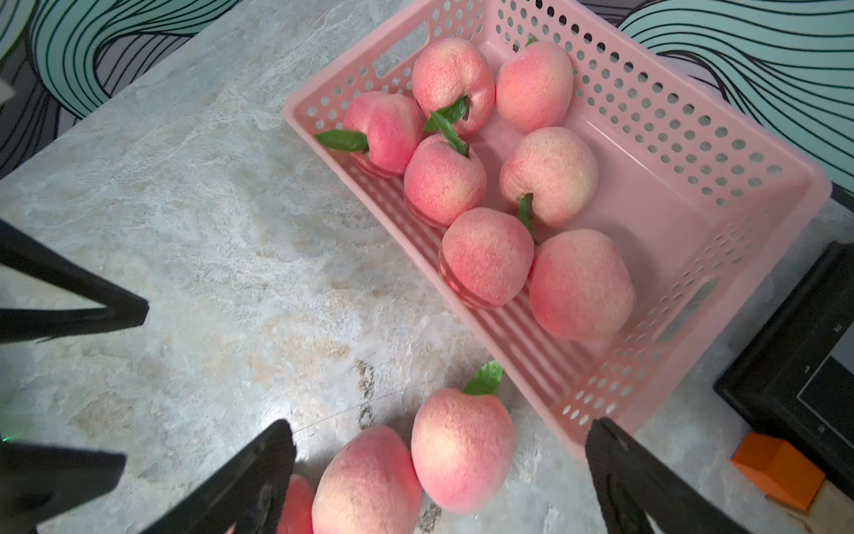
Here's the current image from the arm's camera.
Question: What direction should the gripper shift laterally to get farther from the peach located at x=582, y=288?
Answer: left

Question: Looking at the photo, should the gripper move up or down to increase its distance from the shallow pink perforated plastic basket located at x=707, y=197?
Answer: down

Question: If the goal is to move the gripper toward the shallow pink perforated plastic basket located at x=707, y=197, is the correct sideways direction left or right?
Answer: right

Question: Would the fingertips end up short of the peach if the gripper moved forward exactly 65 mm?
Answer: yes

